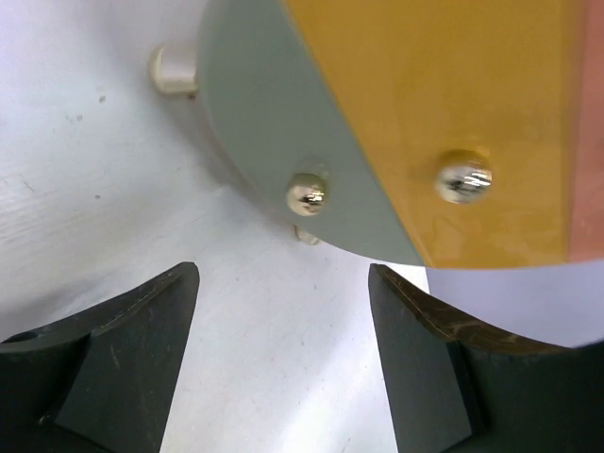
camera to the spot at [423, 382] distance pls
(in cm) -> about 8.8 cm
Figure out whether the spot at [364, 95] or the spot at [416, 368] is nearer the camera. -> the spot at [416, 368]
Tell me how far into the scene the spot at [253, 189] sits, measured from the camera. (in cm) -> about 26.3 cm
